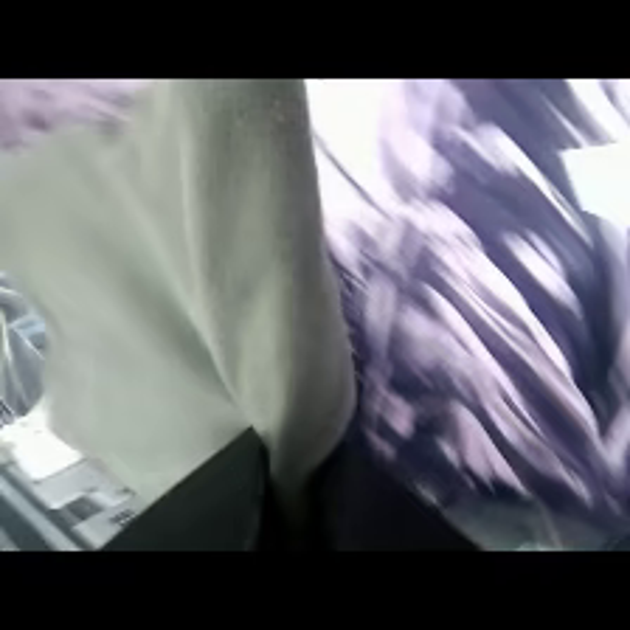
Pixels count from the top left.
Operator: Work out how far the surface at 364,367 is from the surface at 541,215. Answer in inches.
Robot: Close to 3.7in.
Operator: Work out how far the surface at 358,105 is from the surface at 538,274. Answer in inches.
Robot: Close to 2.8in.
Operator: Work out how far the surface at 375,139 is from the surface at 367,428. Answer in inches.
Robot: Close to 4.4in.
